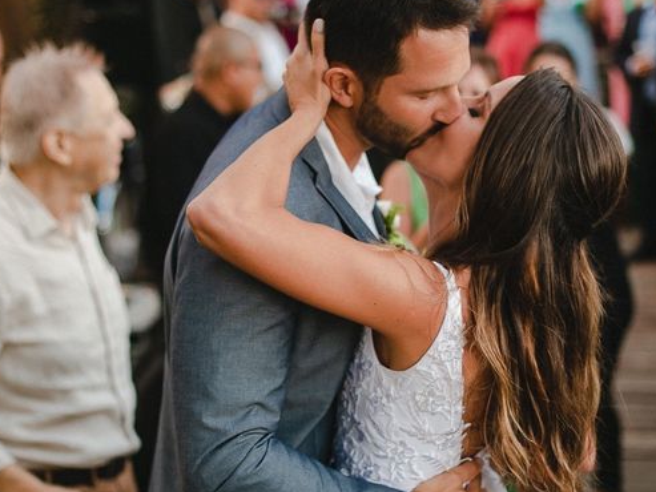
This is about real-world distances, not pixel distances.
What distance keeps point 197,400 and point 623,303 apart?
8.15ft

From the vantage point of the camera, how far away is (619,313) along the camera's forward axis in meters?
3.68

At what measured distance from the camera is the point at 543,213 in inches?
68.9

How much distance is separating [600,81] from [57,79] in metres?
7.91

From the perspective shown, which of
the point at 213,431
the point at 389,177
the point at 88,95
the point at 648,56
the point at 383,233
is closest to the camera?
the point at 213,431

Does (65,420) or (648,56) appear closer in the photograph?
(65,420)

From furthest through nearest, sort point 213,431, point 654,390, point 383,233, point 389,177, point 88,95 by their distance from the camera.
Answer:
point 654,390, point 389,177, point 88,95, point 383,233, point 213,431

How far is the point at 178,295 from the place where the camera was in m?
1.64

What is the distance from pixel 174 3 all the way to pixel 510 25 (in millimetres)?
2547

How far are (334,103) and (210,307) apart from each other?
0.45 m

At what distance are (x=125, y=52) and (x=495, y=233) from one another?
6002 millimetres

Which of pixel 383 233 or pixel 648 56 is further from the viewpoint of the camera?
pixel 648 56

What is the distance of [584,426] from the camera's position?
1.88 meters

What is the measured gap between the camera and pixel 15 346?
90.0 inches

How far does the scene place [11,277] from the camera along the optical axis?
227 centimetres

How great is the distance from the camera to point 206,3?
273 inches

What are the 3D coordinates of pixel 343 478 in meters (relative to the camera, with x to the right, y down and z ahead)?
(0.03, 0.40, 1.71)

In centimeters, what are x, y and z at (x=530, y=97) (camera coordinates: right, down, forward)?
(36, -26, 180)

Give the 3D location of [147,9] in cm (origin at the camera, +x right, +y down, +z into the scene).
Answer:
(-131, -171, 726)

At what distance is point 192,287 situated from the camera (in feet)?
5.30

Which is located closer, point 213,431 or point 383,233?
point 213,431

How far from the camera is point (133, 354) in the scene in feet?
13.3

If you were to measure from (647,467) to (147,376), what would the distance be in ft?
7.44
